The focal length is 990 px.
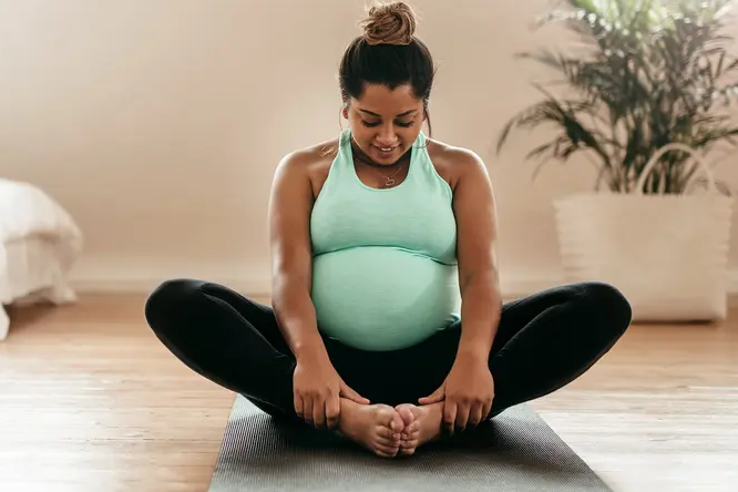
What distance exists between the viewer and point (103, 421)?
1.64 meters

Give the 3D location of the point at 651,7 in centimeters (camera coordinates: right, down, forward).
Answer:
(80, -67, 280)

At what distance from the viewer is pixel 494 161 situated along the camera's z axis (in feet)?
11.0

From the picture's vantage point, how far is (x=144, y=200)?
3.38 metres

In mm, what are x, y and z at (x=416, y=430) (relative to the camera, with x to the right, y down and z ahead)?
(64, 249, 1339)

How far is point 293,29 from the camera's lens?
3311 millimetres

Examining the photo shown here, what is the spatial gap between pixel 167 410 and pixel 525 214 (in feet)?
6.24

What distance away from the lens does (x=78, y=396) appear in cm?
184

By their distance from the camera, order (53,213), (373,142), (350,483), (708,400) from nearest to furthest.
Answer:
(350,483)
(373,142)
(708,400)
(53,213)

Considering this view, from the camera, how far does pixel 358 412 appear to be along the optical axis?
135 centimetres

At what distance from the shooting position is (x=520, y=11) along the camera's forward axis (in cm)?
330

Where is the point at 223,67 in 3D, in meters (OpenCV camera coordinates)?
(-0.49, -0.60, 3.33)

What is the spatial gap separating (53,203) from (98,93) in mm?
462

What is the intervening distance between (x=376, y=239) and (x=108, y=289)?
2046mm

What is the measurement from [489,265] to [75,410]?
0.76 meters

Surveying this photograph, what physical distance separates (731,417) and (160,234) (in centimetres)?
218

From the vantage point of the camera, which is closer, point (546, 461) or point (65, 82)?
point (546, 461)

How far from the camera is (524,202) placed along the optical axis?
3.36m

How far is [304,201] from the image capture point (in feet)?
5.19

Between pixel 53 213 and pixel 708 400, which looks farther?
pixel 53 213

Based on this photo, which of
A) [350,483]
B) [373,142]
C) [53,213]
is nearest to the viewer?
[350,483]

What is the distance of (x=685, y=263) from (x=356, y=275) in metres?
1.53

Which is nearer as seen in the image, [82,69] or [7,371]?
[7,371]
